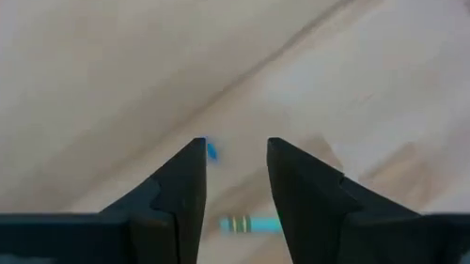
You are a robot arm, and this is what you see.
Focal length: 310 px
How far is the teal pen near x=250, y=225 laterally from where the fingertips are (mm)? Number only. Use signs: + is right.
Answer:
18
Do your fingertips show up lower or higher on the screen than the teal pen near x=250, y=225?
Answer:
higher
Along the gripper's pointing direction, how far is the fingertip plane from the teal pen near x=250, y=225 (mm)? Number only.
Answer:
73
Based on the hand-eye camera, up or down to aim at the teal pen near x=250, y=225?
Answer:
down
